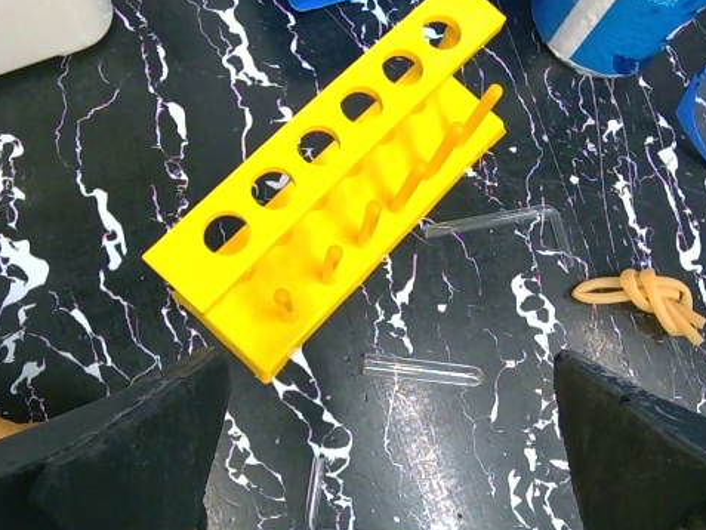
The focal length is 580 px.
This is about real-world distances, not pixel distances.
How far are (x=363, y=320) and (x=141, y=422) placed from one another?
0.269 metres

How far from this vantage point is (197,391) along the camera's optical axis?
128 millimetres

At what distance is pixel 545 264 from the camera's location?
386 millimetres

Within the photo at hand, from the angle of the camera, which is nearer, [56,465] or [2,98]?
[56,465]

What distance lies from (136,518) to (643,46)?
41.5 cm

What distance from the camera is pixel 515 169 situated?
0.400 m

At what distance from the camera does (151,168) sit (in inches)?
14.80

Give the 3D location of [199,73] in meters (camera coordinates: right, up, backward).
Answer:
(-0.101, 0.127, -0.394)

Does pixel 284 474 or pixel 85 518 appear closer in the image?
pixel 85 518

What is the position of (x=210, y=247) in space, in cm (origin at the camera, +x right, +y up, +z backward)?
(-8.7, 1.0, -36.5)

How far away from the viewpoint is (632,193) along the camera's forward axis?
15.91 inches

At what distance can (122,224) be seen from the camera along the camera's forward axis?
0.366m

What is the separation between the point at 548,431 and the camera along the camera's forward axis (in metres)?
0.360

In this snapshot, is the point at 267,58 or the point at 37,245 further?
the point at 267,58

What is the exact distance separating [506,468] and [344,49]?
11.86 inches

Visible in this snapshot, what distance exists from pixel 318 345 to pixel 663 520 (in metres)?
0.285

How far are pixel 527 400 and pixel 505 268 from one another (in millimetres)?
88

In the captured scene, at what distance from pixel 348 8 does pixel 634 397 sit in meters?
0.380

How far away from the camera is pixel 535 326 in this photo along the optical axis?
375 mm

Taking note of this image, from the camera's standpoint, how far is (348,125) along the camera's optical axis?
0.297 m

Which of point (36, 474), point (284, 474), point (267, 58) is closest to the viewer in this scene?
point (36, 474)

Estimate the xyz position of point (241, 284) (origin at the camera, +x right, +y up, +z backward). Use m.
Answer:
(-0.066, -0.012, -0.350)

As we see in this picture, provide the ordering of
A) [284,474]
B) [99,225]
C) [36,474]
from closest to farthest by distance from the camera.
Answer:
[36,474] < [284,474] < [99,225]
